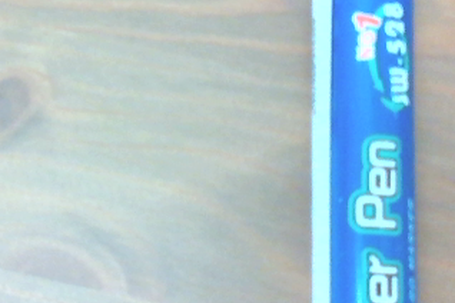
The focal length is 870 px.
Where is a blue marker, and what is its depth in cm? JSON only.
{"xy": [364, 145], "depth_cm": 14.8}
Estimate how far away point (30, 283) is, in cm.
15.8
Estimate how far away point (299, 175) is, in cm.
15.9
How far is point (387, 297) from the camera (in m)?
0.14
